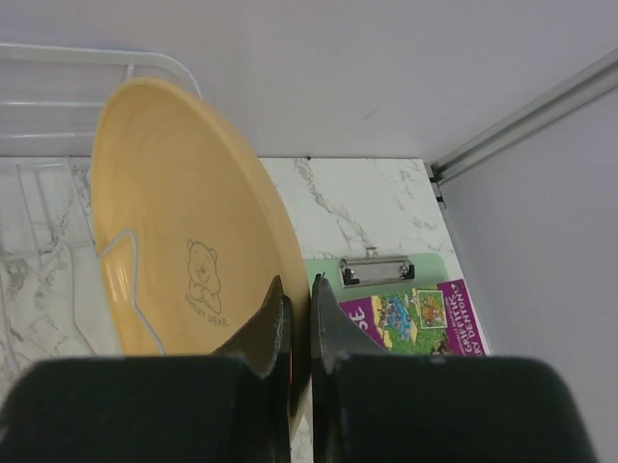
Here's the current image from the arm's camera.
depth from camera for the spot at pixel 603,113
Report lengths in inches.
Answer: Roughly 15.4 inches.
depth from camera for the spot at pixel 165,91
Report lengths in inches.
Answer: Roughly 6.1 inches.
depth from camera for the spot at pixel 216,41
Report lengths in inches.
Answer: Roughly 8.8 inches.
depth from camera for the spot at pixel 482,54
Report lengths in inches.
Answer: Roughly 12.2 inches.
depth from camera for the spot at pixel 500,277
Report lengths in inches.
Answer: Roughly 19.8 inches.
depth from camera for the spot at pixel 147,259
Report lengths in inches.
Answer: Roughly 8.7 inches.
